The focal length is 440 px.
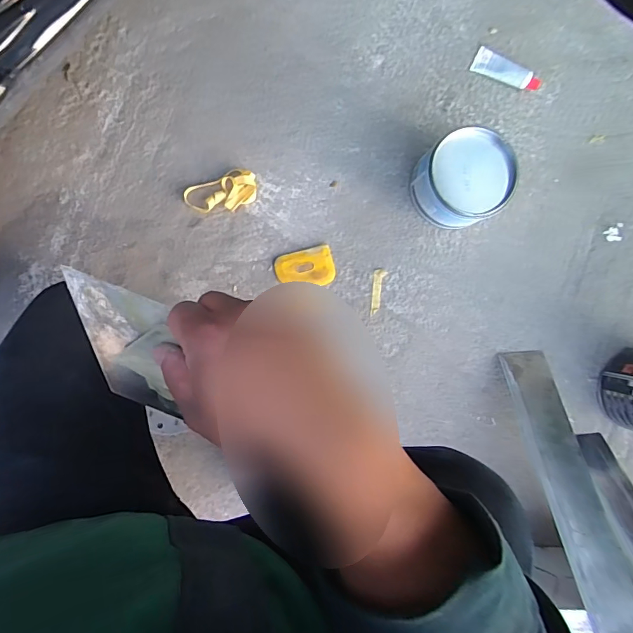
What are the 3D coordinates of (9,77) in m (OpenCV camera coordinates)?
(-0.303, -0.236, 0.409)

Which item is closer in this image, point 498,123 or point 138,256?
point 138,256

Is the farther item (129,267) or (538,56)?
(538,56)

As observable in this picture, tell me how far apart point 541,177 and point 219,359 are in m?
0.79

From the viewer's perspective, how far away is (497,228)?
2.631 feet

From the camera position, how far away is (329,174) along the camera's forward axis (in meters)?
0.78

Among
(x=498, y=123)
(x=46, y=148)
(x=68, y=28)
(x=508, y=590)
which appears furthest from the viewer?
(x=498, y=123)

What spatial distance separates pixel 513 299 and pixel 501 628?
67.6 cm

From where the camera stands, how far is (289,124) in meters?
0.76

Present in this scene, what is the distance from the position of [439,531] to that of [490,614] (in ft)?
0.14

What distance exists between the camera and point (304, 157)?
30.28 inches

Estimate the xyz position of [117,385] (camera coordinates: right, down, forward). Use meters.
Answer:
(-0.166, 0.057, 0.353)

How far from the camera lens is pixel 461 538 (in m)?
0.25

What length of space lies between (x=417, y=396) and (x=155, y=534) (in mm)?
574

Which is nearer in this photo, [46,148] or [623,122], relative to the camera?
[46,148]

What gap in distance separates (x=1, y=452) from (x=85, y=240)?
1.245 feet

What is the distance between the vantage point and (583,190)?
803 millimetres

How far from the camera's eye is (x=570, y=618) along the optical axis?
0.68 meters

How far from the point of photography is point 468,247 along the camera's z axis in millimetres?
802

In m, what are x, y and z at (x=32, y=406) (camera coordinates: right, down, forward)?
(-0.328, 0.104, 0.484)

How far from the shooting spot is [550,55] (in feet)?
2.70

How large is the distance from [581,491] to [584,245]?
443 mm

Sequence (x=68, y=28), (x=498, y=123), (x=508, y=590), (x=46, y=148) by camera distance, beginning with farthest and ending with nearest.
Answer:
(x=498, y=123) > (x=46, y=148) > (x=68, y=28) > (x=508, y=590)
